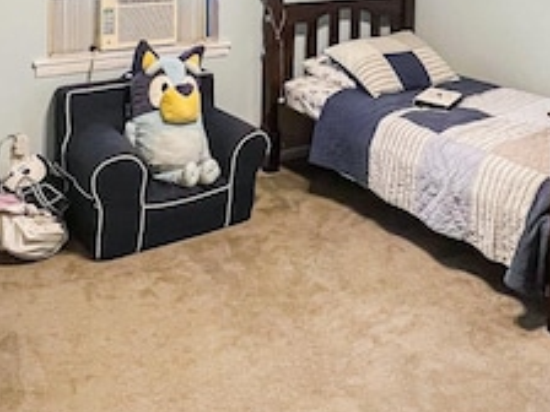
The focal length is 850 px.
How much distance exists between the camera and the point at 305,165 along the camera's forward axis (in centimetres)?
495

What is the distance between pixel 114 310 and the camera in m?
3.26

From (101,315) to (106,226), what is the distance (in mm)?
532

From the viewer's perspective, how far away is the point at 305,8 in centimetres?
468

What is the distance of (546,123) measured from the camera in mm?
3905

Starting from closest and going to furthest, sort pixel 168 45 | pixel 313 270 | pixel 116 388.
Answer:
pixel 116 388 → pixel 313 270 → pixel 168 45

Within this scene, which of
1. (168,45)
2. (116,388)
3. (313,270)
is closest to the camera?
(116,388)

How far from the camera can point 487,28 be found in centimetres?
474

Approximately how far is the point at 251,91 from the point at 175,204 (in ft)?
3.74

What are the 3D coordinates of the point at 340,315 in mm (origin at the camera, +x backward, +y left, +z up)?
(-3265, -247, -402)

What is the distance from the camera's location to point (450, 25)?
4948mm

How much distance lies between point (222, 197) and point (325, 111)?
755 mm

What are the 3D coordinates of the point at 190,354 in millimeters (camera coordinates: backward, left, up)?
(-2966, 285, -495)

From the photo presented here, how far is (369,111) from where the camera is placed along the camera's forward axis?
13.6 feet

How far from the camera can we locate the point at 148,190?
12.5ft

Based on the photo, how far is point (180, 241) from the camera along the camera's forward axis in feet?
12.8

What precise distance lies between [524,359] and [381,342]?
0.49 metres

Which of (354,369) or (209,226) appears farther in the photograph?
(209,226)

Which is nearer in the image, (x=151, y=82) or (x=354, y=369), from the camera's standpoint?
(x=354, y=369)

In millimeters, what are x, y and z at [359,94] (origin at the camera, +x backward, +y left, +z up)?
(-4374, -440, 583)

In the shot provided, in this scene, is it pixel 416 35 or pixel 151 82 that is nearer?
pixel 151 82

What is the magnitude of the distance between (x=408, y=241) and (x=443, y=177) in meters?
0.46

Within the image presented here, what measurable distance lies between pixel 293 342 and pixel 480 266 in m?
1.06
